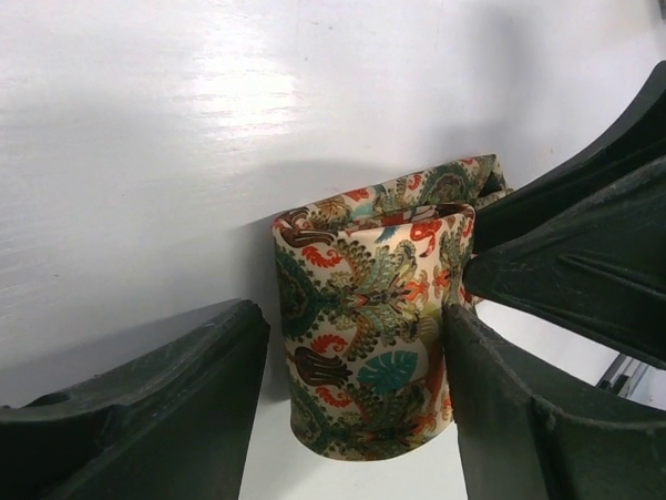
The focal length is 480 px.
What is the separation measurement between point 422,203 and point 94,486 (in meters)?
0.167

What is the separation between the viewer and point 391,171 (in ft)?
0.647

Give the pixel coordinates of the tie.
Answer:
[367,318]

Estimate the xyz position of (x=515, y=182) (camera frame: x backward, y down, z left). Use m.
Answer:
(-0.282, -0.041, -0.110)

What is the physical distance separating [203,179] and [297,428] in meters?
0.080

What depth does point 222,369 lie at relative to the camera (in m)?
0.109

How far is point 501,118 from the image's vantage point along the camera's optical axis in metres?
0.260

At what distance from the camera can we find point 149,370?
0.303 ft

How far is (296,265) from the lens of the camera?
0.429ft

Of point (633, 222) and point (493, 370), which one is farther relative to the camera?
point (633, 222)

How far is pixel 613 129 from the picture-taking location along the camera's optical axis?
0.671 feet

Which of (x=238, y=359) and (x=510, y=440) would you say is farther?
(x=238, y=359)

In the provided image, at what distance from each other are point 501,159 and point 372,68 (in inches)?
4.61

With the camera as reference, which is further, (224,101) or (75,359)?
(224,101)

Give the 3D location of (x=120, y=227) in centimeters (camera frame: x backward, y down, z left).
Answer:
(-12.3, -0.6, 5.3)

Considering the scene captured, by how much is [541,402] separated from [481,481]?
33 mm

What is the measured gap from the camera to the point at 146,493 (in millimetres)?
75

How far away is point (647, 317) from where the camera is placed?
0.533 ft
